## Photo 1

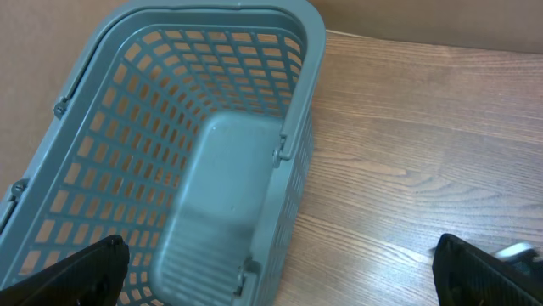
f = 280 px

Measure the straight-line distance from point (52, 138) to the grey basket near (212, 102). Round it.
About 11 in
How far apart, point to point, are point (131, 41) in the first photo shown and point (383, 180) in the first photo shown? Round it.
About 17 in
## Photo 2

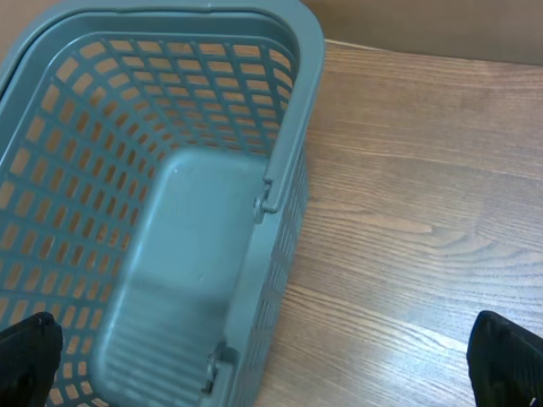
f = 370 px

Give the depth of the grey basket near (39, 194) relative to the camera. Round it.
About 14 in
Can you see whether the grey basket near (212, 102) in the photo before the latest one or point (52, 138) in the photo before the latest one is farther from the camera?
The grey basket near (212, 102) in the photo before the latest one
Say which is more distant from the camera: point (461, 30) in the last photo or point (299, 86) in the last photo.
Point (461, 30) in the last photo
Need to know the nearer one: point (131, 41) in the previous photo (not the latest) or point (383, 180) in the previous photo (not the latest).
Point (131, 41) in the previous photo (not the latest)
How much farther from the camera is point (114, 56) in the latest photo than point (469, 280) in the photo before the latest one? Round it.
11 in
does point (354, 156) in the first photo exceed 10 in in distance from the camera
Yes
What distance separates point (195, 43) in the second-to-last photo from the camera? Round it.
About 14 in
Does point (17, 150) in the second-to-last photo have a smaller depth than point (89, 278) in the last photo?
Yes
